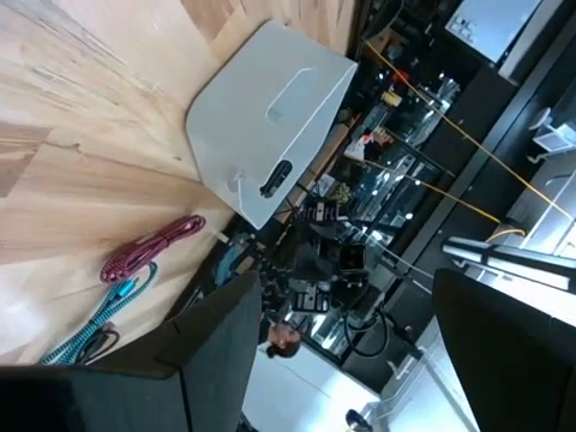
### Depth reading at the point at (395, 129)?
447 centimeters

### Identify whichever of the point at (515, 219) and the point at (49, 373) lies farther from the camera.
The point at (515, 219)

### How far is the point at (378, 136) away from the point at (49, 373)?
459 centimeters

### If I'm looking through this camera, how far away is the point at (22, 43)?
15 centimeters

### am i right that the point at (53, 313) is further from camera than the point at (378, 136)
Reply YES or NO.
NO

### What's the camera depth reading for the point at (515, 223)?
441 centimeters

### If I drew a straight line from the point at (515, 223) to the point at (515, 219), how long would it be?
9 centimeters

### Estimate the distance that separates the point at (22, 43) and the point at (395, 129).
462 centimeters

